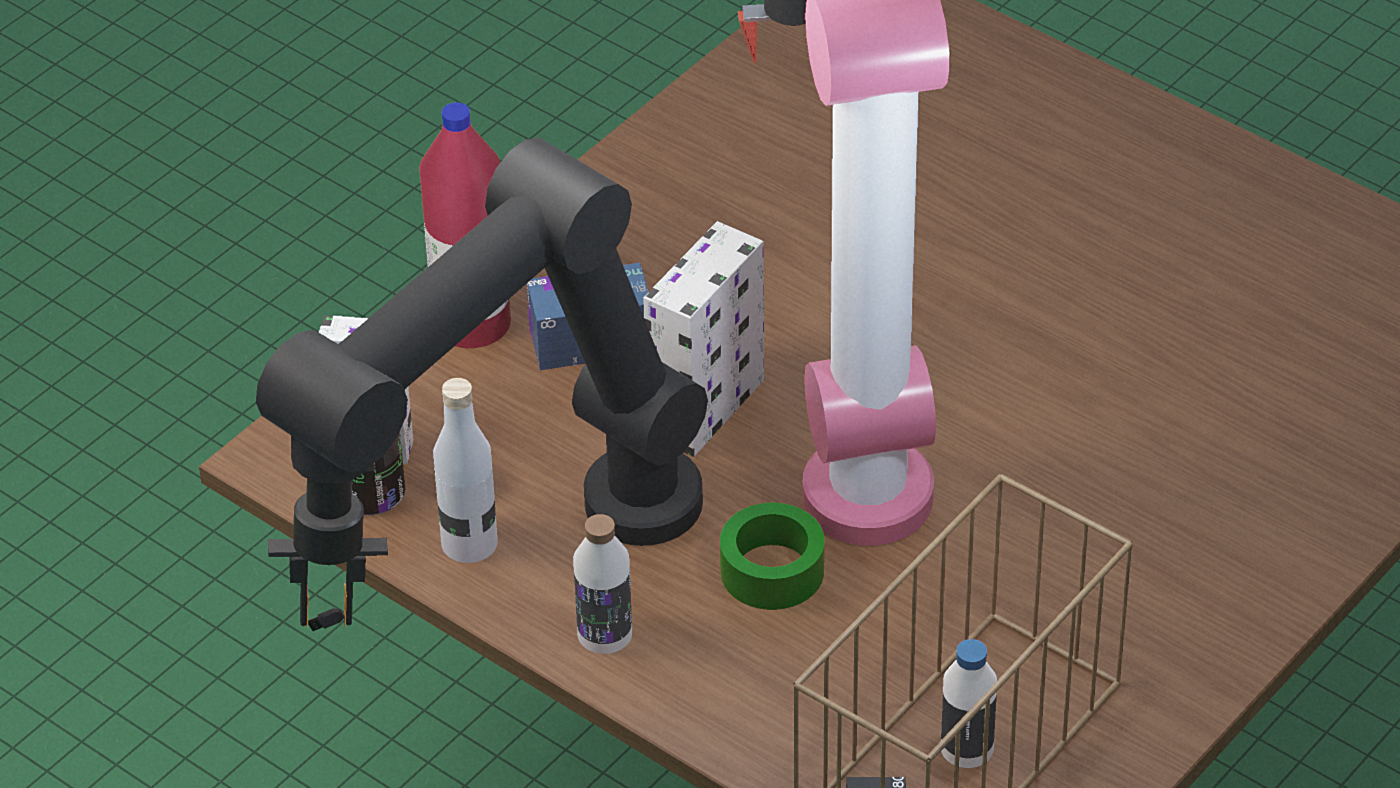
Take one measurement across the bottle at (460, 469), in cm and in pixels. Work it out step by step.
Real span ≈ 5.9 cm
Endpoints: (435, 472), (491, 467)
Span in pixels = √((491 − 435)² + (472 − 467)²) = 56 px
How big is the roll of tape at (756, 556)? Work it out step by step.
Real span ≈ 10.8 cm
Endpoints: (720, 556), (823, 556)
Span in pixels = 823 − 720 = 103 px
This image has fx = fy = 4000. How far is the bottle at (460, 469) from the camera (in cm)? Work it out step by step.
Distance = focal length × real span / span in pixels = 4000 × 5.9 / 56 = 421.4 cm
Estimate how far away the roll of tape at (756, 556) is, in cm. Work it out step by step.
Distance = focal length × real span / span in pixels = 4000 × 10.8 / 103 = 419.4 cm
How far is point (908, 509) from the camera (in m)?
4.24
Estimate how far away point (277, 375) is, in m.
3.74
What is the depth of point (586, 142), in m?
5.66
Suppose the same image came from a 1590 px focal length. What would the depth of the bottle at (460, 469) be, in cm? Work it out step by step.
Distance = focal length × real span / span in pixels = 1590 × 5.9 / 56 = 167.5 cm
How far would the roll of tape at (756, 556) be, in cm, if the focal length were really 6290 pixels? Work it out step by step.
Distance = focal length × real span / span in pixels = 6290 × 10.8 / 103 = 659.5 cm
